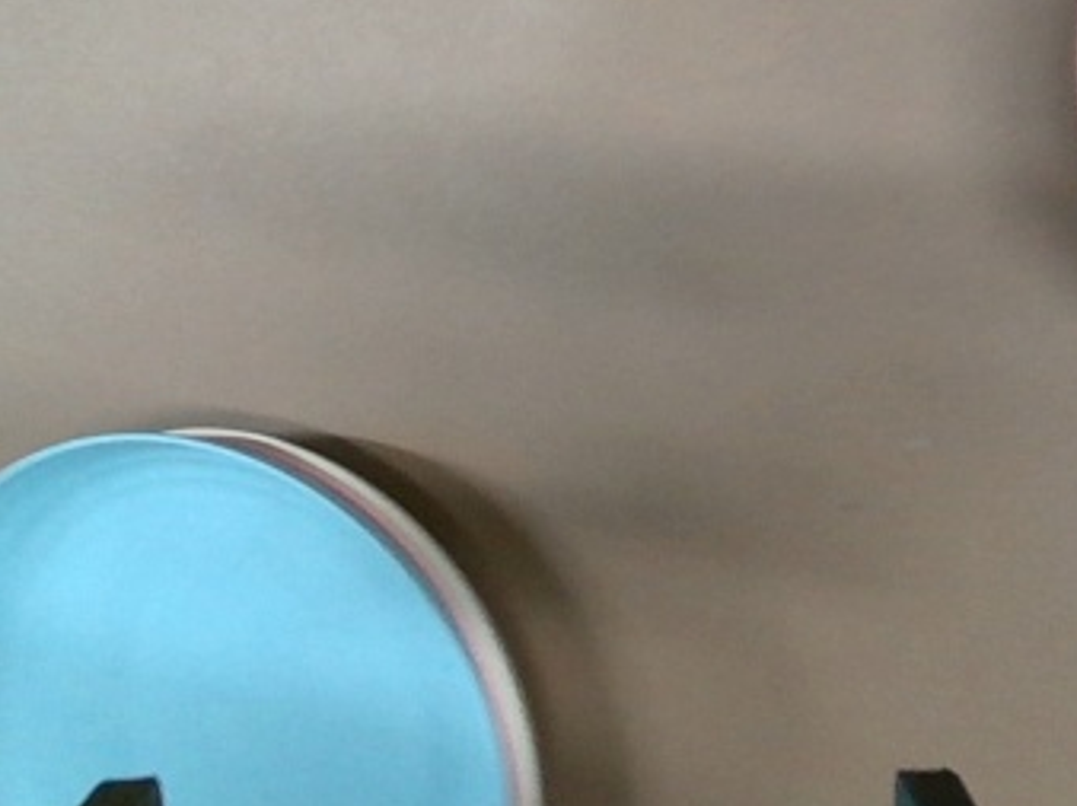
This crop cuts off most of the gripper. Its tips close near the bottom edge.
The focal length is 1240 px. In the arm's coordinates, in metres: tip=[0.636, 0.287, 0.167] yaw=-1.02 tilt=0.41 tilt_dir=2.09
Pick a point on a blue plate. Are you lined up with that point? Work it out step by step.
Blue plate: pixel (199, 750)
Going straight down, the gripper lands at: (827, 511)
Error right in the image ~ -0.189 m
Error up in the image ~ -0.086 m
Image right, in the arm's axes = (cos(yaw), sin(yaw)) = (cos(-1.02), sin(-1.02)) = (0.523, -0.852)
Image up, in the arm's axes = (-sin(yaw), cos(yaw)) = (0.852, 0.523)
Move = error right * image right + error up * image up = -0.189 * (0.523, -0.852) + (-0.086) * (0.852, 0.523) = (-0.172, 0.116) m
Target = tip + move = (0.636, 0.287) + (-0.172, 0.116) = (0.464, 0.403) m
Length of the move = sqrt((-0.172)**2 + 0.116**2) = 0.207 m
Lined up (within 0.02 m)? 0.207 >= 0.02, so no
